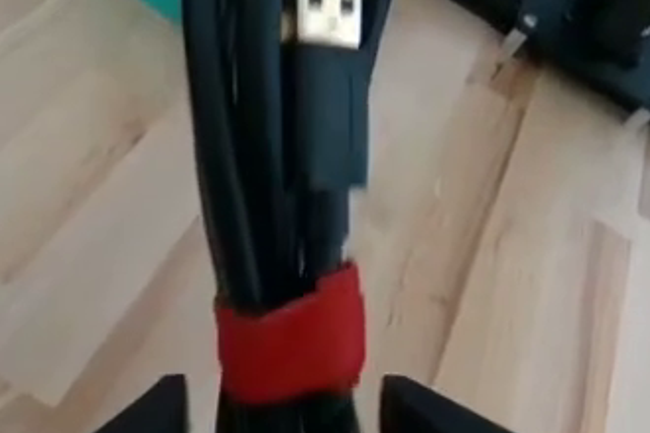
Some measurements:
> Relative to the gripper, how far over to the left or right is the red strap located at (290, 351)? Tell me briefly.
Just about 0.1 inches left.
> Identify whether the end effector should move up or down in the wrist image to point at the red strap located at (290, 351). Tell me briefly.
Should be up.
